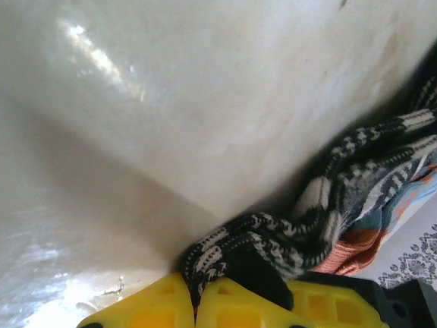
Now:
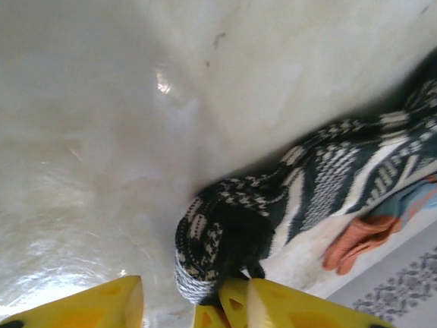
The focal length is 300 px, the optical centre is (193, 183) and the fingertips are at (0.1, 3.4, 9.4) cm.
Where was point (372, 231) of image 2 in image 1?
[356, 251]
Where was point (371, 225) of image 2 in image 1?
[353, 245]
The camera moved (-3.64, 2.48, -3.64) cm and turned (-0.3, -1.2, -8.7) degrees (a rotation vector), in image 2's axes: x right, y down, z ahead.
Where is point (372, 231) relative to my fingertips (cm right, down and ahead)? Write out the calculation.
Match in image 1: (356, 251)
Lens distortion: small
With the camera's turn undone = (356, 251) rotated by (0.3, 1.2, 8.7) degrees = (352, 275)
Parallax in y = 275 - 231 = 44 px
Pixels from centre = 275 - 183 = 92 px
Depth = (focal length * move down - pixels from centre * move ahead) / parallax = (300 * 2.48 - 92 * (-3.64)) / 44 = (744 - (-334.88)) / 44 = 1078.88 / 44 = 24.5 cm
Right of the camera ~ 14.9 cm
Down from the camera ~ 4.0 cm
Offset = (right, down, depth) - fingertips = (14.9, 4.0, 24.5) - (0.1, 3.4, 9.4) = (14.8, 0.6, 15.1) cm
Between the fingers? no
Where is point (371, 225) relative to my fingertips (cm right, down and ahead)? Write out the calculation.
Match in image 1: (353, 245)
Lens distortion: small
With the camera's turn undone = (353, 245) rotated by (0.3, 1.2, 8.7) degrees = (350, 268)
Parallax in y = 268 - 225 = 43 px
Pixels from centre = 268 - 183 = 85 px
Depth = (focal length * move down - pixels from centre * move ahead) / parallax = (300 * 2.48 - 85 * (-3.64)) / 43 = (744 - (-309.4)) / 43 = 1053.4 / 43 = 24.5 cm
Right of the camera ~ 14.8 cm
Down from the camera ~ 3.5 cm
Offset = (right, down, depth) - fingertips = (14.8, 3.5, 24.5) - (0.1, 3.4, 9.4) = (14.7, 0.1, 15.1) cm
Between the fingers? no
